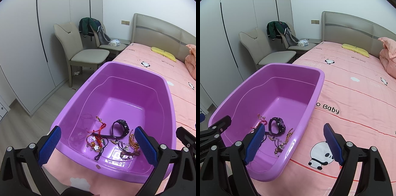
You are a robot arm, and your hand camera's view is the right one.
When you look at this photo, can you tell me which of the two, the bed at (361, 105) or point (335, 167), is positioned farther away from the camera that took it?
the bed at (361, 105)
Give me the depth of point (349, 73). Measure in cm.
approx. 62.0 centimetres
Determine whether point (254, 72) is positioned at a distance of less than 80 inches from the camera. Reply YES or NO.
YES
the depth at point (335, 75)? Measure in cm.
approx. 59.5 centimetres
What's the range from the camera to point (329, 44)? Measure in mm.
approx. 1230 millimetres
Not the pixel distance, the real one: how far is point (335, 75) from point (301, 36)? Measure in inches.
approx. 65.0 inches
